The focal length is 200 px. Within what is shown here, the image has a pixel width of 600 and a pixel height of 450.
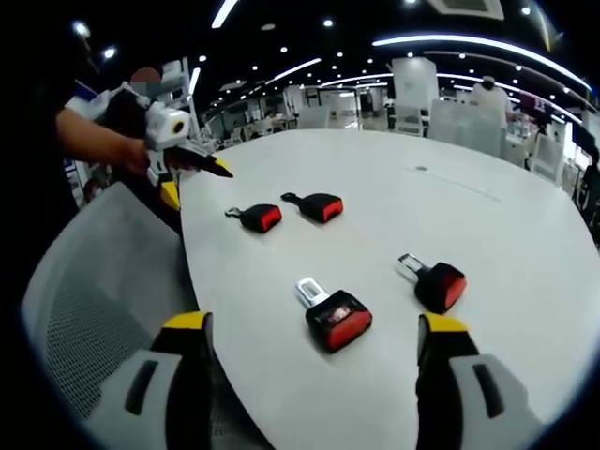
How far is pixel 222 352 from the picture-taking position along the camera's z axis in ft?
0.529

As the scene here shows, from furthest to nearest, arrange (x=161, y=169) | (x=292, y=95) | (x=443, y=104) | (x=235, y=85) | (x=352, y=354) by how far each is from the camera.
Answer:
(x=292, y=95) → (x=235, y=85) → (x=443, y=104) → (x=161, y=169) → (x=352, y=354)

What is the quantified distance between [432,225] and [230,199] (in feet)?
1.527

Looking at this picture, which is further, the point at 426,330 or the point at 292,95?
the point at 292,95

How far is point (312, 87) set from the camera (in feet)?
16.698

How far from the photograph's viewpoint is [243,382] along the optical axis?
13.4 cm

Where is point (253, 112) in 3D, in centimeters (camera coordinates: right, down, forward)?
(-165.4, -375.0, 534.0)

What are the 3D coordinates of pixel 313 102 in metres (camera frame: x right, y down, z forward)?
(0.243, -4.026, 5.335)

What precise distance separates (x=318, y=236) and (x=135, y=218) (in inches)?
13.34

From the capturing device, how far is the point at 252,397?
0.122 m

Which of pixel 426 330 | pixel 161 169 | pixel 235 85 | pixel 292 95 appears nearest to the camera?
pixel 426 330

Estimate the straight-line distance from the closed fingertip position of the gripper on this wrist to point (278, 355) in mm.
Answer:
69

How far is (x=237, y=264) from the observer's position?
0.899ft

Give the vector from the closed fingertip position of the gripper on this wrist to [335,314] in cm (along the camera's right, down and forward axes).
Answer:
(2.1, 1.0, 3.3)

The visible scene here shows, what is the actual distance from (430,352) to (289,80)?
22.732ft

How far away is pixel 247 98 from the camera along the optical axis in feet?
16.870

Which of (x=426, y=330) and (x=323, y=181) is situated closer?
(x=426, y=330)

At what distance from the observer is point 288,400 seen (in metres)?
0.118

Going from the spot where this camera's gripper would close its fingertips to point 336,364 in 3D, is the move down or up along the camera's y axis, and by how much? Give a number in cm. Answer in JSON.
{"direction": "down", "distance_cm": 5.5}

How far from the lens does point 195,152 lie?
30.6cm

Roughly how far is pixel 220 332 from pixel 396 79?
221.04 inches

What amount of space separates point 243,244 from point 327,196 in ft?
0.540

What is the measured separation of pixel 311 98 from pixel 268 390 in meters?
6.704

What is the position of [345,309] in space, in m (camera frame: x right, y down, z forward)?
(0.034, 0.069, 0.161)

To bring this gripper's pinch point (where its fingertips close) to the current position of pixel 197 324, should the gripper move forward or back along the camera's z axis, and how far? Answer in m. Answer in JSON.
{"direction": "back", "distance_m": 0.038}

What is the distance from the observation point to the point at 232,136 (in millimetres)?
5090
